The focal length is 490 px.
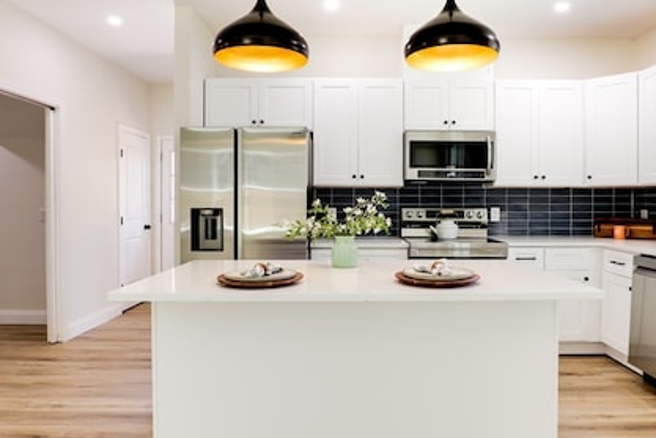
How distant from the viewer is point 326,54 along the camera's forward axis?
441 centimetres

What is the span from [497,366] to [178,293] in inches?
52.2

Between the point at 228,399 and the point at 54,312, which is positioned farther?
the point at 54,312

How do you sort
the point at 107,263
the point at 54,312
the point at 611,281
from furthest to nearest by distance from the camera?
the point at 107,263 → the point at 54,312 → the point at 611,281

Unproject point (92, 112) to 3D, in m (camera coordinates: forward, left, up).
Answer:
(4.97, 2.31, 1.06)

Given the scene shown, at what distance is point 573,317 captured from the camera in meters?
3.71

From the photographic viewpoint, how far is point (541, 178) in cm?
405

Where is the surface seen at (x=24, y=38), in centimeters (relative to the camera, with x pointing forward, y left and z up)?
(396, 236, 142)

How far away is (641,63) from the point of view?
164 inches

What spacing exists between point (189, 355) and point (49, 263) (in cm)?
295

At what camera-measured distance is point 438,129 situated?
4.01m

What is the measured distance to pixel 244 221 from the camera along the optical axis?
3.75 m

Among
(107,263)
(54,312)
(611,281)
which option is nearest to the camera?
(611,281)

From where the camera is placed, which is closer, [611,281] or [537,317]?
[537,317]

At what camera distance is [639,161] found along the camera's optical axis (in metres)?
3.64

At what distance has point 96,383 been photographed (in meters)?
3.44

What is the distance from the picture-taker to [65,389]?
3.35 metres

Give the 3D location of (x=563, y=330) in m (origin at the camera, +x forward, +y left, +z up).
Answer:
(3.73, -1.87, -0.88)

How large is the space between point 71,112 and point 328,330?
372cm

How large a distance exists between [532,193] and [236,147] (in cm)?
266

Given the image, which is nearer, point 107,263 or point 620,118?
point 620,118

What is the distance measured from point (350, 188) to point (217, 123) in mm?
1263

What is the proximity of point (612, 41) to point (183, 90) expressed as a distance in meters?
3.87
